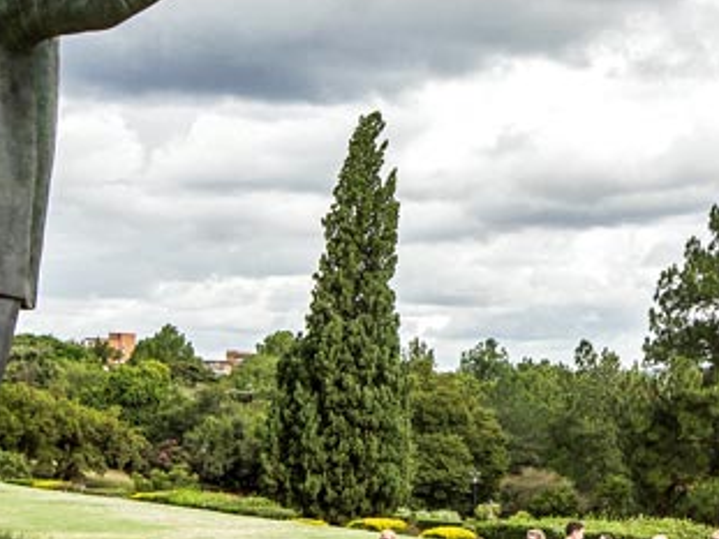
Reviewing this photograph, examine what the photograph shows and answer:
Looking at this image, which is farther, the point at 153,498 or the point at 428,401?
the point at 428,401

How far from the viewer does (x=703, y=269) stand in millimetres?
45304

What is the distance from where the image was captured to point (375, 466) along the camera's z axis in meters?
42.7

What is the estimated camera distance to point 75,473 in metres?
60.4

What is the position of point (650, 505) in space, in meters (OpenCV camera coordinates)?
(8.59, 6.96, 45.29)

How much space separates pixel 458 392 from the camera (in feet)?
223

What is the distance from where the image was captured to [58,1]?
10535 mm

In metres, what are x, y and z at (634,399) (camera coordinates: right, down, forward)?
(7.97, 3.75, 44.56)

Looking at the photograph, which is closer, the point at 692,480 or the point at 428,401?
the point at 692,480

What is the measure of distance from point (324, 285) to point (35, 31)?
3208 cm

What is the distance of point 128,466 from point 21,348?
17626 mm

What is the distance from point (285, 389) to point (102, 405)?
34561mm

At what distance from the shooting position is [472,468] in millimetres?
63452

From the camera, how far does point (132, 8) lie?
10036mm

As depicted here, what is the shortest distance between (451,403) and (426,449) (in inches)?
152

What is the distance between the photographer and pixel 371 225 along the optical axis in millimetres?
43202

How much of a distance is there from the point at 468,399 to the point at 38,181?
5749 centimetres

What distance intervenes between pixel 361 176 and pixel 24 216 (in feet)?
104

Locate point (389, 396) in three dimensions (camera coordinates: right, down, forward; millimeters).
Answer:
(833, 3510, 42658)

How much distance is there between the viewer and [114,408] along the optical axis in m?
71.3
